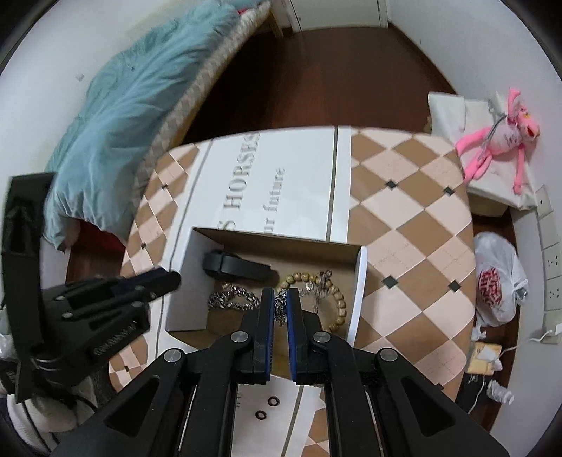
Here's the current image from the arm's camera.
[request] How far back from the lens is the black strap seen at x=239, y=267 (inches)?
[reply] 8.7 inches.
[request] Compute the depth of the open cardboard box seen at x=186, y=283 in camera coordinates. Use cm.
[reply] 21.9 centimetres.
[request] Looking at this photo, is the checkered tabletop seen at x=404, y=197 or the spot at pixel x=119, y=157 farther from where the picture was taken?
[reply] The spot at pixel x=119, y=157.
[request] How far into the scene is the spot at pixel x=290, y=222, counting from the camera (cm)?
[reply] 26.9 centimetres.
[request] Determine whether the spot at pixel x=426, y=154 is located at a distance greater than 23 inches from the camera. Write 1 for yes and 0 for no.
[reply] 0
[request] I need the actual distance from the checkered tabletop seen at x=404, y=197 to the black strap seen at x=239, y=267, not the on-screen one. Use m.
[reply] 0.212 metres.
